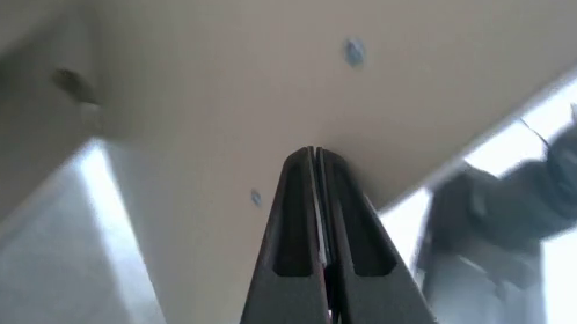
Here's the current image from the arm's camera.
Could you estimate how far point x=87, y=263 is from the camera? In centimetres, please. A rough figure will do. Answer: Looks like 64 centimetres.
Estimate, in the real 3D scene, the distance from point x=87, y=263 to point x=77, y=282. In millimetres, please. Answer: 36 millimetres or so.
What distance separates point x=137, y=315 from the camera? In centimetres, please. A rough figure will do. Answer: Depth: 64 centimetres.
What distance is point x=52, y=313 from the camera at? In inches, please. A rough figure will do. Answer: Maybe 23 inches.
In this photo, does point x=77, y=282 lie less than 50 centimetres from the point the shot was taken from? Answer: No.
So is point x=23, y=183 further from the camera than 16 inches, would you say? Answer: Yes.
